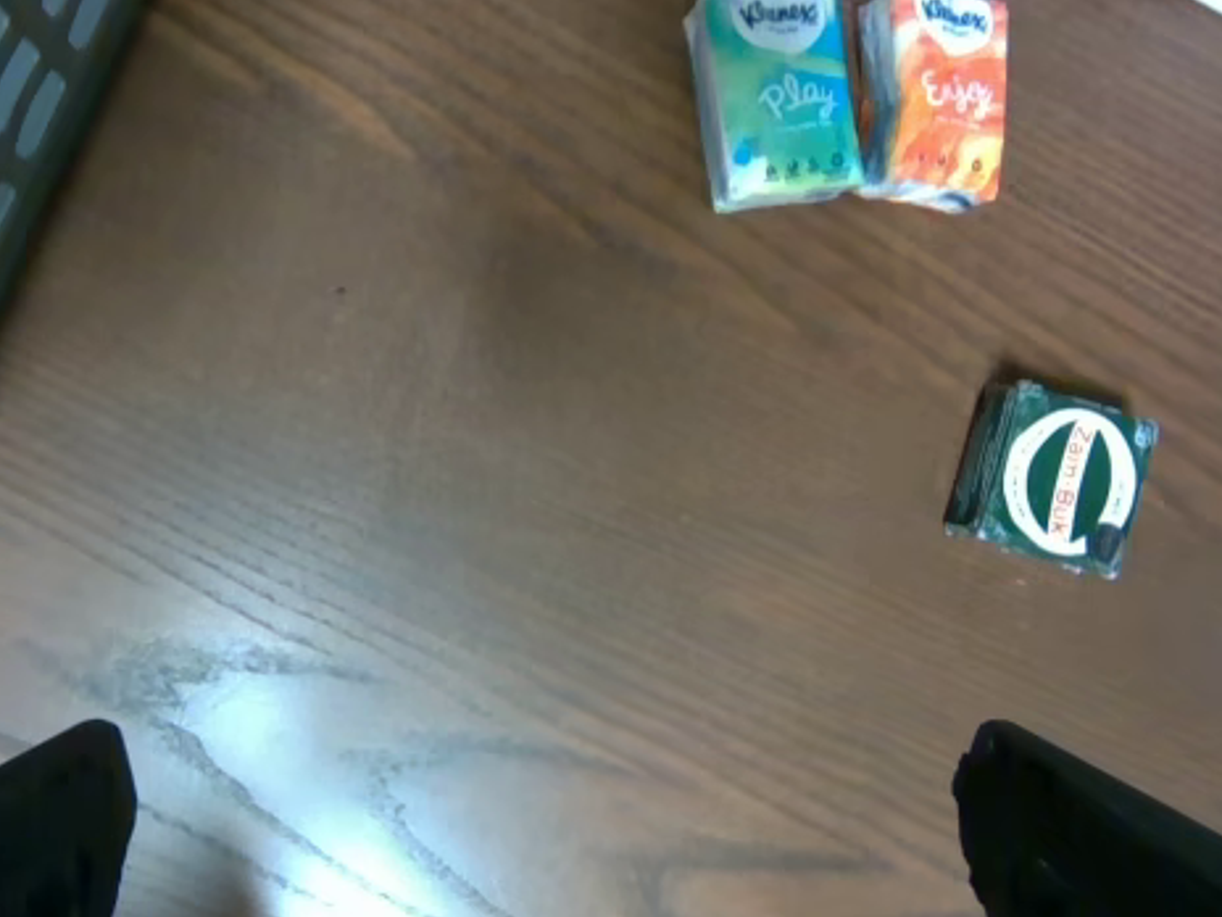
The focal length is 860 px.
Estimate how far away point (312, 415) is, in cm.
31.5
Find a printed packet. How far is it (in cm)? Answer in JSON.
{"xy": [933, 35], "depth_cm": 30.2}
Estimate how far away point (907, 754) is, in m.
0.35
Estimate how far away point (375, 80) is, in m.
0.31
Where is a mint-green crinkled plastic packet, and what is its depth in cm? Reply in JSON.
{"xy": [770, 46], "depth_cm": 29.9}
